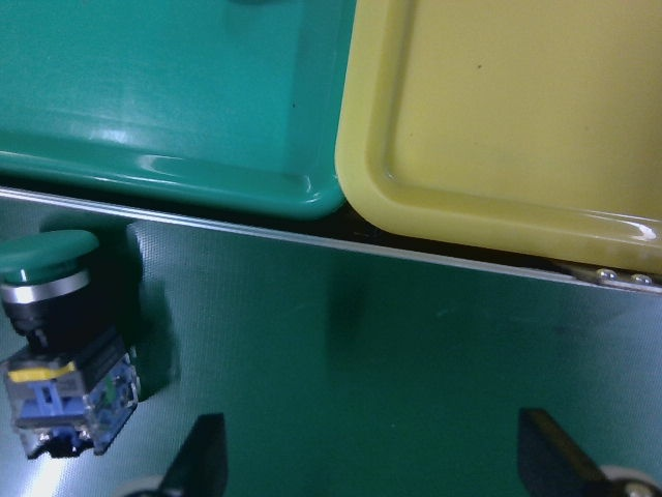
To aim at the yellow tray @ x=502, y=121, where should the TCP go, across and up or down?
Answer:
right 74 millimeters, then up 112 millimeters
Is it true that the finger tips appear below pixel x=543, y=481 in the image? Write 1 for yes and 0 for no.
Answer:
0
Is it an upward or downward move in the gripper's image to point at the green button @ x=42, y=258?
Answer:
up
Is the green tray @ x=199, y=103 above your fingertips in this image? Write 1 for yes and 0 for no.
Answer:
1
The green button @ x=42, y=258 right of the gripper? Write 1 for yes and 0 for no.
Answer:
0
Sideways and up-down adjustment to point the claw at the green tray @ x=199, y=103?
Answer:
left 80 millimeters, then up 122 millimeters
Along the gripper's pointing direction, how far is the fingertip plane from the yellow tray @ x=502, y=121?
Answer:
about 97 millimeters
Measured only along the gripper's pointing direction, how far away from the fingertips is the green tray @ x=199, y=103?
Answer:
about 99 millimeters
